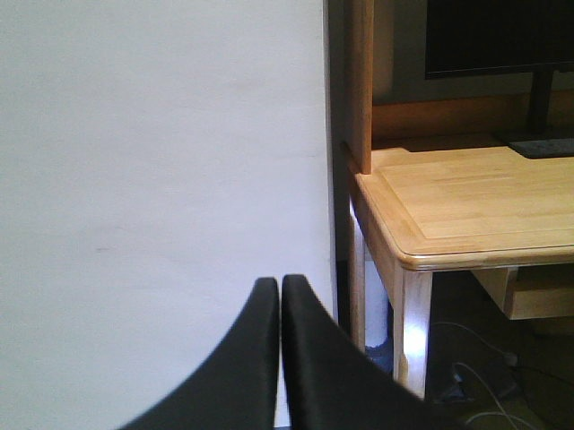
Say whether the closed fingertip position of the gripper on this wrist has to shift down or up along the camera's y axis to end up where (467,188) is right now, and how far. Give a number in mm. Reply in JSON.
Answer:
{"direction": "up", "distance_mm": 40}

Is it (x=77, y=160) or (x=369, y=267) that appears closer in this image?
(x=77, y=160)

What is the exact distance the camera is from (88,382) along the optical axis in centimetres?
100.0

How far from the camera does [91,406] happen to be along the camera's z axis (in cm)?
102.9

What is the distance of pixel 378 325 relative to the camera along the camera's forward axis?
123.4 centimetres

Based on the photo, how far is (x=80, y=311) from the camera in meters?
0.927

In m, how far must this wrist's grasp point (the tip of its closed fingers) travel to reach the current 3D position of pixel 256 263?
0.771

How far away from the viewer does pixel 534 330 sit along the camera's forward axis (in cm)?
141.0

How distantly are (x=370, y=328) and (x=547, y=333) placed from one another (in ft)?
1.973

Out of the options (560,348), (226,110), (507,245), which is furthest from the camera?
(560,348)

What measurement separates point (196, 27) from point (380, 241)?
0.444m

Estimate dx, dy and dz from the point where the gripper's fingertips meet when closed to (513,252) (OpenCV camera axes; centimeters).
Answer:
(28.3, 3.9, 42.3)

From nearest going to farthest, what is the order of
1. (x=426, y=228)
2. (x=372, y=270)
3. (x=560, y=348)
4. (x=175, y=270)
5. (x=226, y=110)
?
(x=426, y=228)
(x=226, y=110)
(x=175, y=270)
(x=372, y=270)
(x=560, y=348)

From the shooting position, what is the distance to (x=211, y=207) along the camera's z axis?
837 mm

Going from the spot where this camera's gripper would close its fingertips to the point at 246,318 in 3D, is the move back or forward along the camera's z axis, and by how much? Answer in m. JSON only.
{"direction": "back", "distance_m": 0.027}

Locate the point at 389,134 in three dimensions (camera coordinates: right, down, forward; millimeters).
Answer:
(251, -136, 1005)

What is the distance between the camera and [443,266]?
543 mm

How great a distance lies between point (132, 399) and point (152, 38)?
78.5 centimetres

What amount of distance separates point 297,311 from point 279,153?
707 mm

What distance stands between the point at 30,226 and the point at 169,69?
0.412 meters

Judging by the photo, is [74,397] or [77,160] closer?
[77,160]

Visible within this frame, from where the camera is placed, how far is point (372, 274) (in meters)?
1.087

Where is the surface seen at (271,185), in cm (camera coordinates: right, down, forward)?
(-1.2, -1.7, 82.0)

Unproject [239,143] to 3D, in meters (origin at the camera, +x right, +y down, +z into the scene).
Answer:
(-0.069, -0.091, 0.790)

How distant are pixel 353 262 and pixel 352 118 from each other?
342mm

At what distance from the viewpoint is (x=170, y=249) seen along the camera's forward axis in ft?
2.857

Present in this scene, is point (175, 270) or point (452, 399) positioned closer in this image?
point (175, 270)
